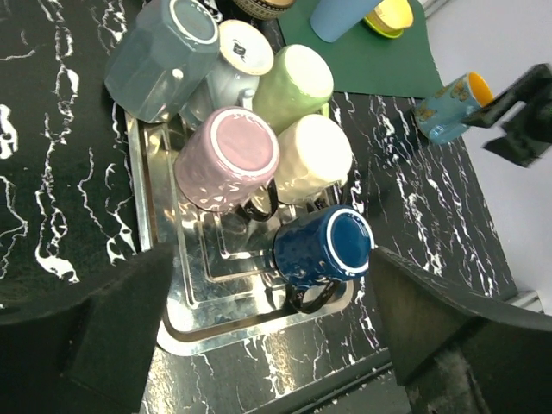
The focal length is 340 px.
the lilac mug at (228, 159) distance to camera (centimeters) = 30.7
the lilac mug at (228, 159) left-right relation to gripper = left
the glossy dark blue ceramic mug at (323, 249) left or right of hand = right
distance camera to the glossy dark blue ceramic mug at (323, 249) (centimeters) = 34.1
